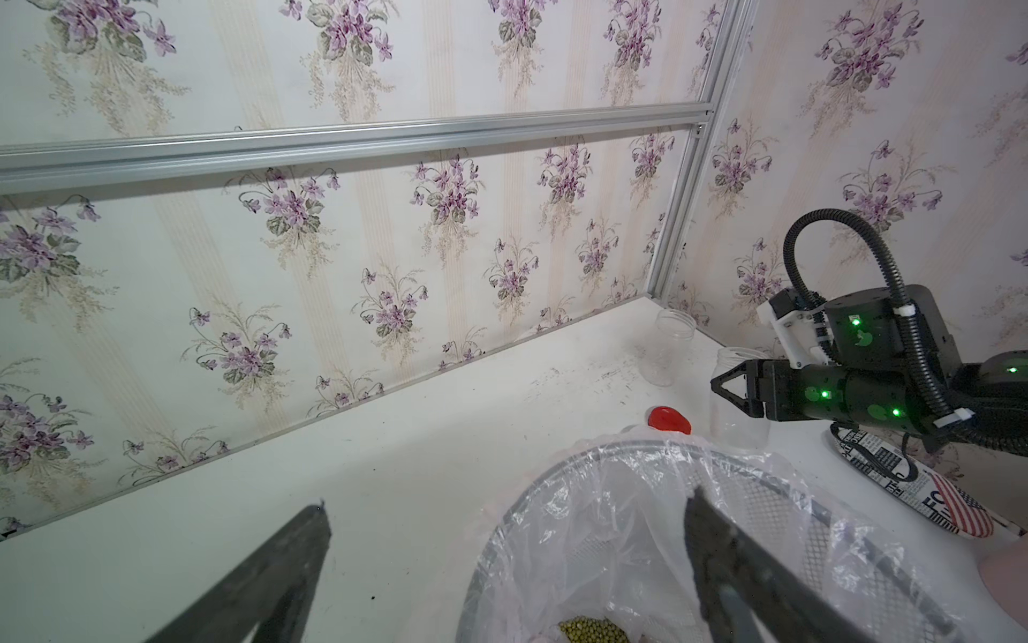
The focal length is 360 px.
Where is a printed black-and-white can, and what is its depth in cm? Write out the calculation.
Pixel: (912, 490)
Edges: (898, 500), (922, 463)
Size in pixels = sqrt((922 - 898)^2 + (500 - 463)^2) = 44 px
Real size: about 5.7 cm
Distance = focal length * real size / size in pixels = 360 * 5.7 / 44 = 46.6 cm
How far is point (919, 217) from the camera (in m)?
0.533
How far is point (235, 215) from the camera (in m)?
0.426
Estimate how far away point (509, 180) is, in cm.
60.7
